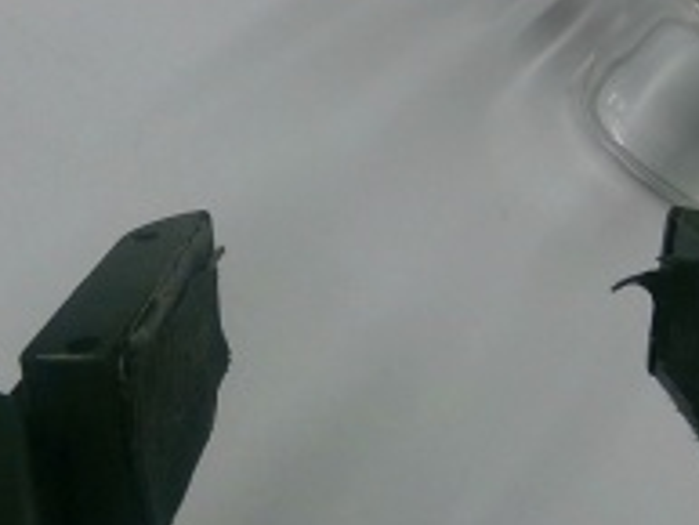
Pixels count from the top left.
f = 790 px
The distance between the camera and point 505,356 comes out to 22.1 cm.
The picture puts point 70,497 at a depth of 7.6 cm.
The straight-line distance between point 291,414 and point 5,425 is 14.3 cm.
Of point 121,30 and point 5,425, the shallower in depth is point 5,425.
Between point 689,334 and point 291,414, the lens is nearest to point 689,334.
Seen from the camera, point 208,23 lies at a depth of 27.0 cm.
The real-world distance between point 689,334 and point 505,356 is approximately 12.7 cm.
